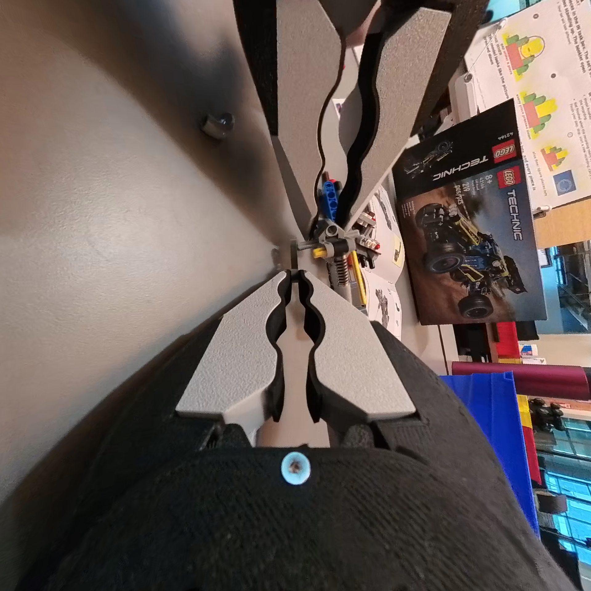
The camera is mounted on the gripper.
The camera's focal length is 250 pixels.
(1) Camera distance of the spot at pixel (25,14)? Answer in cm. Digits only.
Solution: 7.8
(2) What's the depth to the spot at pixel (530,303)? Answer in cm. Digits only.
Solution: 30.3
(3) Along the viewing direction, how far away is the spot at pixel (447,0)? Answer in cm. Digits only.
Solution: 9.0
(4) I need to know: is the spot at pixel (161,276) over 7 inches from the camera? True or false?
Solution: false
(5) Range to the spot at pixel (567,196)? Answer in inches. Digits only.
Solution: 14.5
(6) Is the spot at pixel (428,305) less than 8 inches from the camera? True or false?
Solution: false
